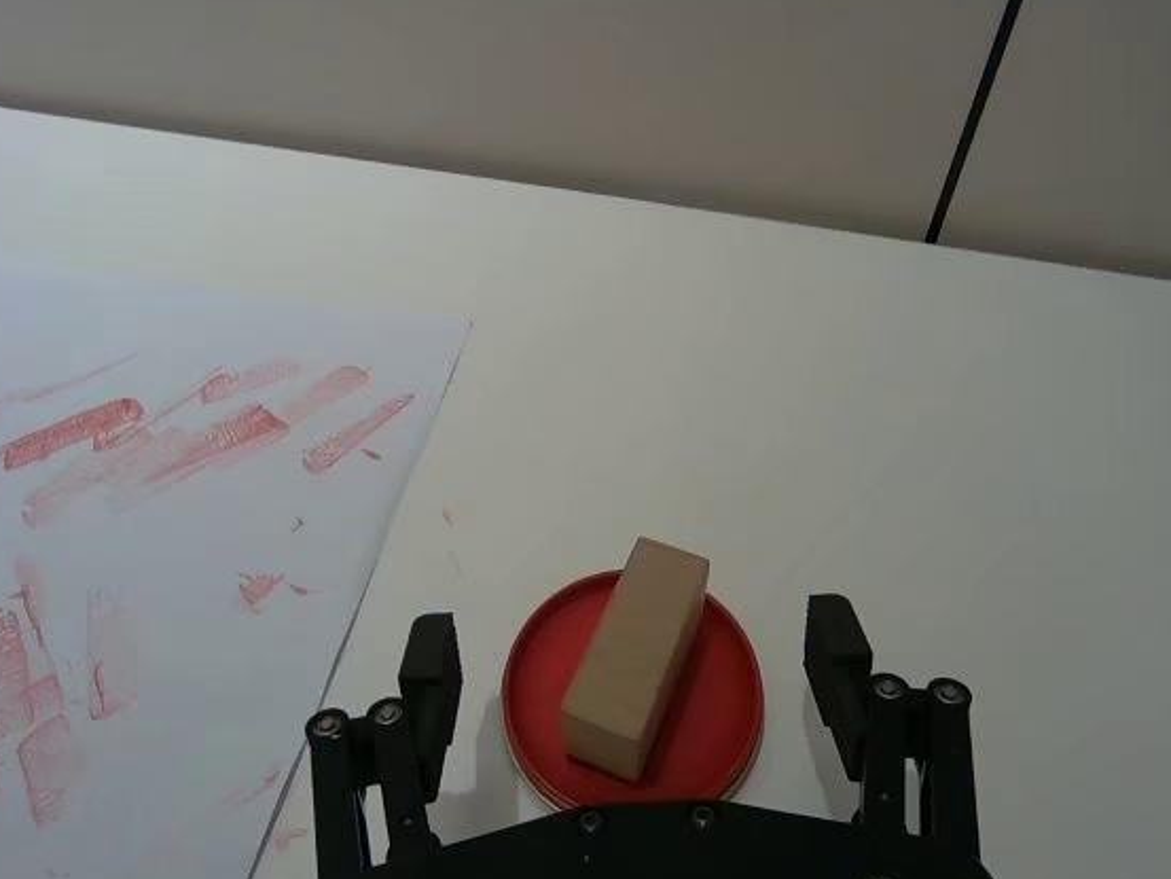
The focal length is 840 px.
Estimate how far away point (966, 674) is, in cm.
22.6
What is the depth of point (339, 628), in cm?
23.0
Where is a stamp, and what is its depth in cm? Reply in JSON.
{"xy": [638, 661], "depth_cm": 17.9}
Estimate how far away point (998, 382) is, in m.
0.29
